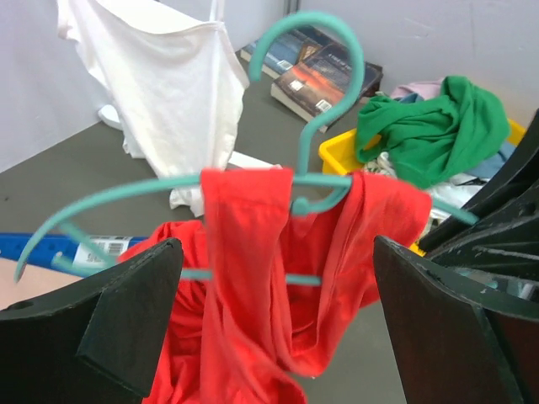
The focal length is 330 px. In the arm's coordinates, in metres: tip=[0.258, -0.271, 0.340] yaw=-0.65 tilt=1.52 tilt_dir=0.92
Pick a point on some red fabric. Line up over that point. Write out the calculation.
Red fabric: at (244, 328)
Spot straight below the gripper: (268, 332)
Gap right in the image: about -0.019 m
Gap up in the image: about 0.005 m
Image right, in the arm's axes = (cos(yaw), sin(yaw)) = (cos(-0.65), sin(-0.65)) = (0.796, -0.605)
Image up, in the arm's axes = (-sin(yaw), cos(yaw)) = (0.605, 0.796)
Move = gap right * image right + gap up * image up = -0.019 * (0.796, -0.605) + 0.005 * (0.605, 0.796) = (-0.012, 0.015) m
New position = tip + move = (0.258, -0.271) + (-0.012, 0.015) = (0.246, -0.256) m
Distance to move = sqrt((-0.012)^2 + 0.015^2) = 0.019 m
Already lined up (within 0.02 m)? 0.019 < 0.02, so yes
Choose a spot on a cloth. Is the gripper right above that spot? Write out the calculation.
Cloth: at (436, 138)
Spot straight below the gripper: (268, 332)
Gap right in the image: about 0.251 m
Gap up in the image: about 0.305 m
Image right, in the arm's axes = (cos(yaw), sin(yaw)) = (cos(-0.65), sin(-0.65)) = (0.796, -0.605)
Image up, in the arm's axes = (-sin(yaw), cos(yaw)) = (0.605, 0.796)
Move = gap right * image right + gap up * image up = 0.251 * (0.796, -0.605) + 0.305 * (0.605, 0.796) = (0.384, 0.091) m
New position = tip + move = (0.258, -0.271) + (0.384, 0.091) = (0.642, -0.180) m
Distance to move = sqrt(0.384^2 + 0.091^2) = 0.395 m
Lined up (within 0.02 m)? 0.395 >= 0.02, so no
